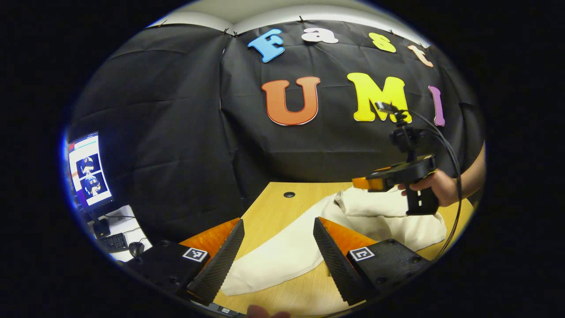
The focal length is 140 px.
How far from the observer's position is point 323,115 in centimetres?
62.8

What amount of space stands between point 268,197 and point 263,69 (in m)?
0.78

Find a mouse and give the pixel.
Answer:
(135,248)

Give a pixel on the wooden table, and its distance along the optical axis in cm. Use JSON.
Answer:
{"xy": [269, 207], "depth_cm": 50.6}

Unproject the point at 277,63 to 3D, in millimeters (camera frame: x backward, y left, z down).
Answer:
(-611, 22, -630)

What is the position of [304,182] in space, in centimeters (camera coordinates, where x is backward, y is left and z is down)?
(-74.2, -12.3, 11.9)

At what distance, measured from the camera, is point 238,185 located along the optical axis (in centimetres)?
81.4

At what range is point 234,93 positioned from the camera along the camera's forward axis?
667 mm

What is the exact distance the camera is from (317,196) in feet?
1.82

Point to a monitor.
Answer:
(88, 170)

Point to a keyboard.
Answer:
(112, 241)

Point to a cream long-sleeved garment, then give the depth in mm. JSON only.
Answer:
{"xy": [287, 247], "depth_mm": 294}

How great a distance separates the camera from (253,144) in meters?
0.75

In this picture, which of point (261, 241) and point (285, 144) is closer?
point (261, 241)

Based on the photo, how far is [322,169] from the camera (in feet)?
2.28

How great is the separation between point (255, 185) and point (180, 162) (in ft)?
1.50

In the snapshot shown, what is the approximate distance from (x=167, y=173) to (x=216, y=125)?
393 mm

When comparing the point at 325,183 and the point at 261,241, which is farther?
the point at 325,183

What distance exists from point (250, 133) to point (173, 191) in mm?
554

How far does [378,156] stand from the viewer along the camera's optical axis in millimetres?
589

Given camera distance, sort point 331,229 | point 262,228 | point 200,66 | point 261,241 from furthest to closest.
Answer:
1. point 200,66
2. point 262,228
3. point 261,241
4. point 331,229

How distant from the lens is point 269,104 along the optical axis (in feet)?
2.23
